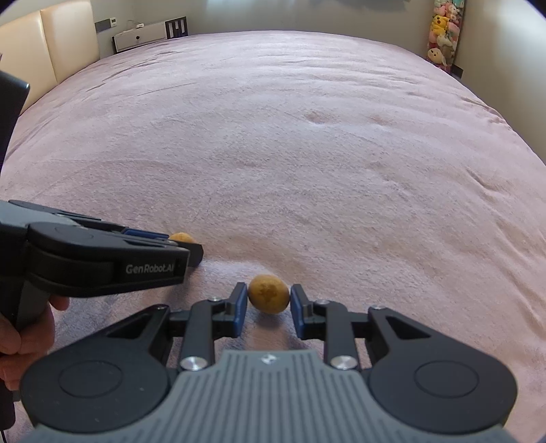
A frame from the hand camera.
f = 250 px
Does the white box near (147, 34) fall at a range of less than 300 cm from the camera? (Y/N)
Y.
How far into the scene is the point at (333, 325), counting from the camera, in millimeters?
81 mm or so.
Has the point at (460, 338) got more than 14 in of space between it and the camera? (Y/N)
N.
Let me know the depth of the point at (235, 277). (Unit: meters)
I'd say 0.193 m.
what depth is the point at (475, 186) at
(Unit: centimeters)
26.2 cm.
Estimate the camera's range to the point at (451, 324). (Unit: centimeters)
Looks like 15.7 cm.
